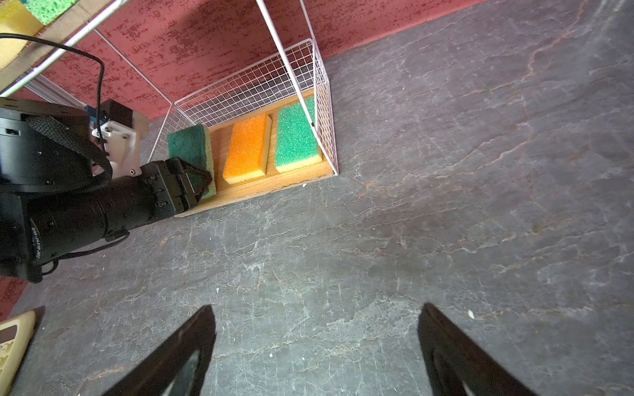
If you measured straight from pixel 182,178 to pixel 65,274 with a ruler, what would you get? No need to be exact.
41 cm
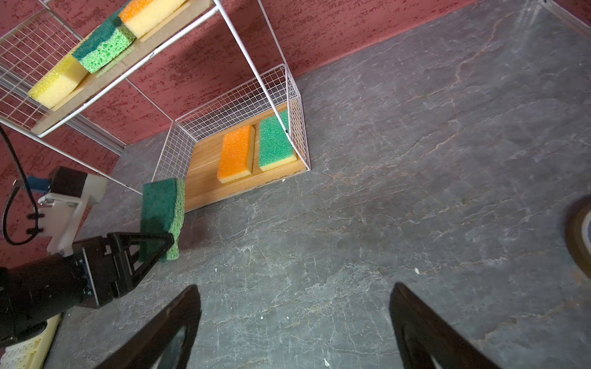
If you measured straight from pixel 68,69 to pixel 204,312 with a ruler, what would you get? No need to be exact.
34 cm
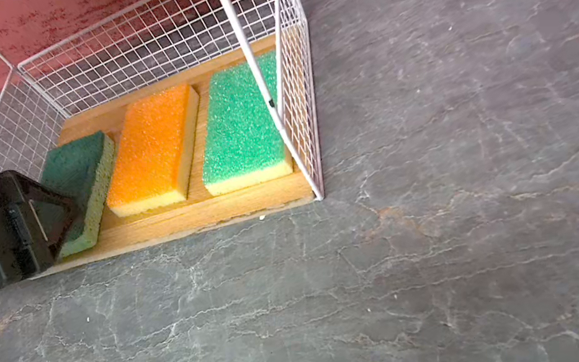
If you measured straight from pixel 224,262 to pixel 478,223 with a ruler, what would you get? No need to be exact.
18 cm
